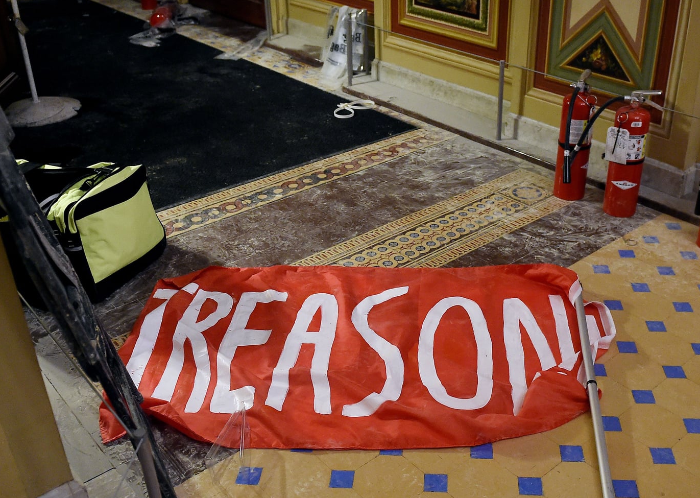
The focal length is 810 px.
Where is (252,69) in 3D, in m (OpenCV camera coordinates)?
(-0.95, -1.76, 7.91)

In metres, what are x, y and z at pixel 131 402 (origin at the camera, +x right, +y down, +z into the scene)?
(-0.71, 0.50, 2.66)

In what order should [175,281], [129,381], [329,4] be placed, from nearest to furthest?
[129,381] < [175,281] < [329,4]

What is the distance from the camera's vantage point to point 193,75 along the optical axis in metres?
7.78

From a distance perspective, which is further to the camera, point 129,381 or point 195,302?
point 195,302

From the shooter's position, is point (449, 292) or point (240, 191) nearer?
point (449, 292)

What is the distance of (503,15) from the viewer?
6003 millimetres

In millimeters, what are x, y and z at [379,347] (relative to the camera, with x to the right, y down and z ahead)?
(139, 457, 3770)

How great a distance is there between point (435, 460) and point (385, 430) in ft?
0.82

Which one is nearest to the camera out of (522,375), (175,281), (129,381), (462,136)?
(129,381)

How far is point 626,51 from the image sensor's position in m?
5.14

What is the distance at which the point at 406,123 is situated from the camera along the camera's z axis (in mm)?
6540

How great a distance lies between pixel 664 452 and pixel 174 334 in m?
2.25

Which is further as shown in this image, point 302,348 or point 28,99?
point 28,99

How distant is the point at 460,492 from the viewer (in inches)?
120

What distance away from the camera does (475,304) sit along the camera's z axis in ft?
13.2

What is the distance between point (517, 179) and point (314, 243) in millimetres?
1650

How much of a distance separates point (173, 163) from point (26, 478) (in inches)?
145

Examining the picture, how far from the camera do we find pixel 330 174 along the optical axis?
5.69 m

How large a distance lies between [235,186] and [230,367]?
2.13 meters

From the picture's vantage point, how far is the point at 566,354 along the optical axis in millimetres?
3687

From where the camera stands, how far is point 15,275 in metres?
4.19

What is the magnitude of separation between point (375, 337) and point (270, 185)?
2.04 meters
